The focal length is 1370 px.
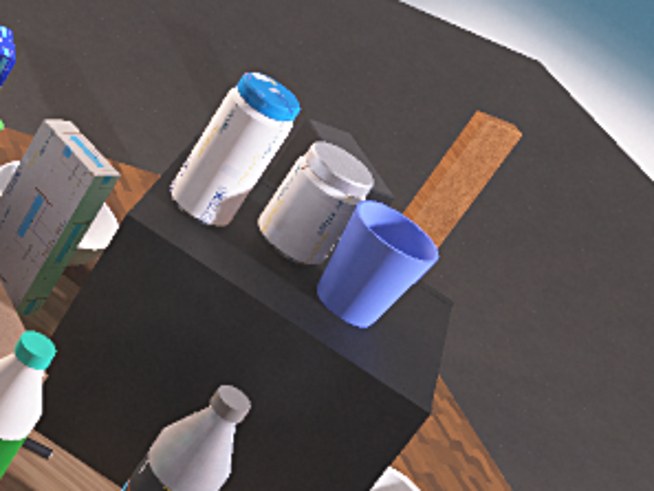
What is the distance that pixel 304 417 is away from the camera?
122.4 cm

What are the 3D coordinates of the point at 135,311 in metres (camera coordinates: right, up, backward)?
(-0.171, -0.059, -1.214)

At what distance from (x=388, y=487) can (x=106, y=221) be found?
0.44 metres

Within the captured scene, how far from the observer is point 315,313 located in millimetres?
1234

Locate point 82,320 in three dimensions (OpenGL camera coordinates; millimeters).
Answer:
(-220, -68, -1227)

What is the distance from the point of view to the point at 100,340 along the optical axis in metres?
1.23

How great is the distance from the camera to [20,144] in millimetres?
1723

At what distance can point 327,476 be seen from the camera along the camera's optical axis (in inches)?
48.86

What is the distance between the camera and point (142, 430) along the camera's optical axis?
49.48 inches

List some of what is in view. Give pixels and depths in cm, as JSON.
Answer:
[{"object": "box", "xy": [45, 212], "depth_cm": 137.2}, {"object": "jar", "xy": [234, 150], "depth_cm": 121.0}]

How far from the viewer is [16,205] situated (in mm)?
1394

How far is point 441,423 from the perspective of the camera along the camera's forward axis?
176.0 cm
